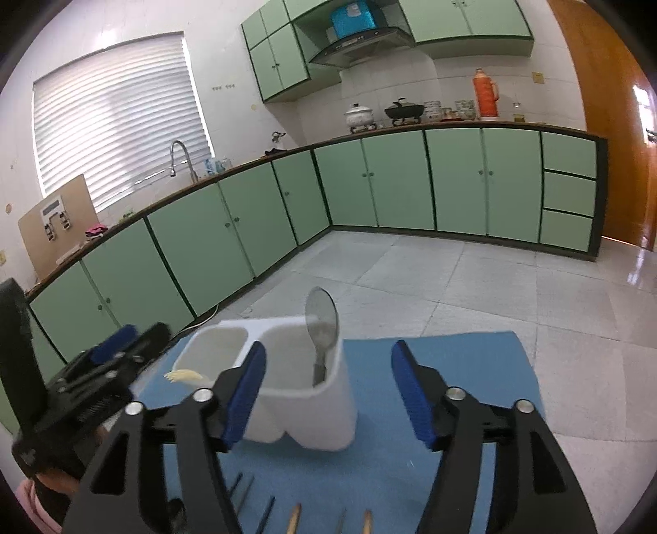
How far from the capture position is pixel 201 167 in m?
1.70

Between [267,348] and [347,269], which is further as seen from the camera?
[347,269]

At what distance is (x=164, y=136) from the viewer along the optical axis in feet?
4.56

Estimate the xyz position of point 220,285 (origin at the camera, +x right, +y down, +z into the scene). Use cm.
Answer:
(-67.9, 3.3, 147.9)

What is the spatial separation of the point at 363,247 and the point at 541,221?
4.126ft

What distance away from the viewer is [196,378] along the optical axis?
178 millimetres

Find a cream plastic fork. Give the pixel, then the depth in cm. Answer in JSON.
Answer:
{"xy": [185, 375], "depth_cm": 17.9}

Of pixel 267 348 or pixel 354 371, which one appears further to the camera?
pixel 354 371

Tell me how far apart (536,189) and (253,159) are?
2.22 metres

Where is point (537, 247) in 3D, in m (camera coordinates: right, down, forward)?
(1.308, -0.206, 1.171)

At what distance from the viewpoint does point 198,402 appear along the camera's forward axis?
0.213 ft

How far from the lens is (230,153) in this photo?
6.120ft

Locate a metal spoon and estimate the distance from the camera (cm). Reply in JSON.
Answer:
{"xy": [322, 329], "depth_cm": 18.4}

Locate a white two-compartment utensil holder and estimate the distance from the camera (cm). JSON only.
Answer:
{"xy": [304, 394], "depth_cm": 14.8}

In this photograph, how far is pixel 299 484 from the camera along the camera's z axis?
0.19m

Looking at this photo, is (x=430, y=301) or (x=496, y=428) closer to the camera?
(x=496, y=428)

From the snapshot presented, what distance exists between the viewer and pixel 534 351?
69.9 centimetres

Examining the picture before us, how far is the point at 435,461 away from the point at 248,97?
2.66 m

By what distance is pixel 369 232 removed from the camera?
1996 mm

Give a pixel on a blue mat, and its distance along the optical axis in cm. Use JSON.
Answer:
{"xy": [472, 370], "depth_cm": 25.0}

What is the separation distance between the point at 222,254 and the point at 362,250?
943 mm
